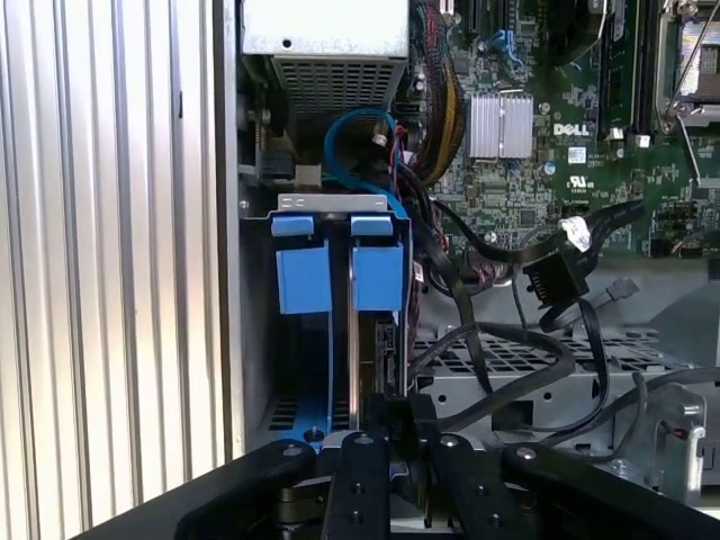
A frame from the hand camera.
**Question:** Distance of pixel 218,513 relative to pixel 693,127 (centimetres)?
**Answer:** Approx. 38.8 centimetres

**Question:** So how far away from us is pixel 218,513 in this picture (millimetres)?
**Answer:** Approx. 87 millimetres

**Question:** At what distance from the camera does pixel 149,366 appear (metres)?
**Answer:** Approx. 0.335 metres

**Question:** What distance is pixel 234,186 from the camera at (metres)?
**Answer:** Approx. 0.165 metres

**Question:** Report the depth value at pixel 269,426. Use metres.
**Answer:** Approx. 0.233 metres

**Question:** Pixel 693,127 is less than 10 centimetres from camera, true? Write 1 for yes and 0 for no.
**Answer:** 0

